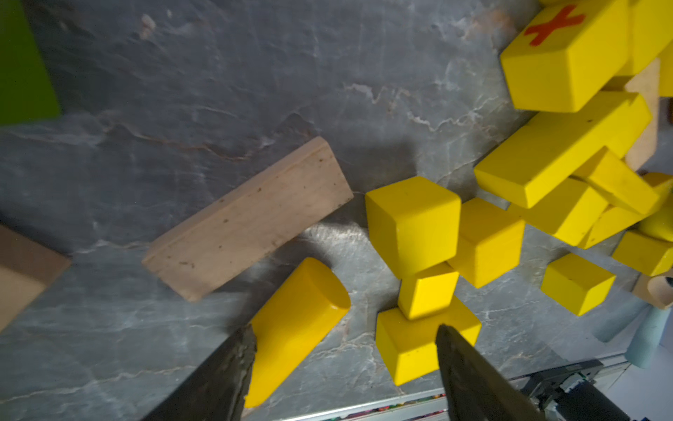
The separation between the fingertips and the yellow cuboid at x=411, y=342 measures 2.3 inches.
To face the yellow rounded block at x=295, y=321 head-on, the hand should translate 0.7 inches left and 0.1 inches up.
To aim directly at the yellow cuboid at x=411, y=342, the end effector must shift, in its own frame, down.
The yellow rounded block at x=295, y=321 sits 3.9 inches from the camera.
